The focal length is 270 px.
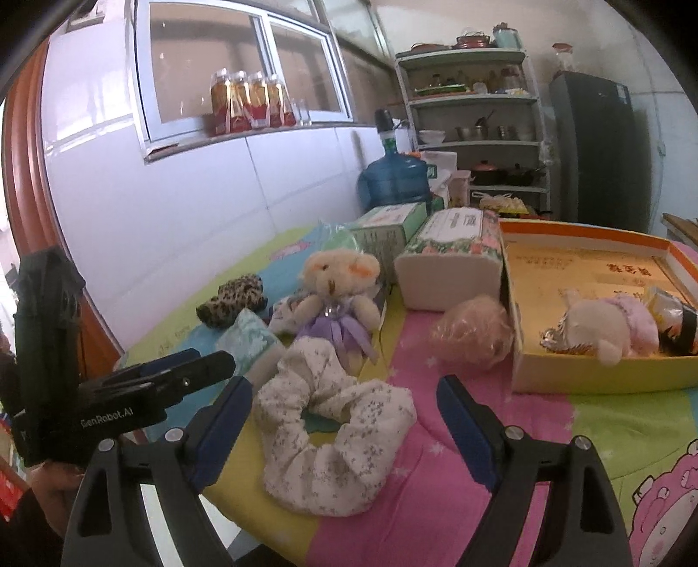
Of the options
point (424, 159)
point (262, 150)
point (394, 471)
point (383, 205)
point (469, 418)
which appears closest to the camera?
point (469, 418)

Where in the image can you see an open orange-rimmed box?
(515,305)

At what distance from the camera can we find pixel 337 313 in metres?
0.193

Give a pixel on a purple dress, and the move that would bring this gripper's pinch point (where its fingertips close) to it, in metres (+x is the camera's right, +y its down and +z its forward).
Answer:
(338, 306), offset (-0.007, -0.035, 0.066)

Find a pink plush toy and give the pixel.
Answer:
[611, 327]

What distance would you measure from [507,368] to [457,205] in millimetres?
1399

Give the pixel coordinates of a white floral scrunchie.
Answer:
[332, 432]

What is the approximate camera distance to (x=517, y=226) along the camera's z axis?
0.268 metres

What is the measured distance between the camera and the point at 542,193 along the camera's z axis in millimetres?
1468

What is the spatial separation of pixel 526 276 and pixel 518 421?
0.167 metres

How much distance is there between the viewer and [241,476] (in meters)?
0.130

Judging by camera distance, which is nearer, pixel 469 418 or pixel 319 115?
pixel 469 418

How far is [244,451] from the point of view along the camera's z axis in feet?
0.482

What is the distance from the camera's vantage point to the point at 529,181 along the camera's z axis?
1475 millimetres

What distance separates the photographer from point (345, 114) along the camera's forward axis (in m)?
1.071

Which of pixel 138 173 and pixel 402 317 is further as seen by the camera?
pixel 138 173

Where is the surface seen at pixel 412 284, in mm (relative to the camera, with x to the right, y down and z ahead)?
(55, -17, 216)

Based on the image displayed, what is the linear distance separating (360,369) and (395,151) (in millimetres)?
1012

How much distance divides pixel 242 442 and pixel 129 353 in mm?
299

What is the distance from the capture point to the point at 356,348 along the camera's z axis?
0.593 ft

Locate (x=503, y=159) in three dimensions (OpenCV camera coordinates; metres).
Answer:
(1.259, -1.164, 1.636)
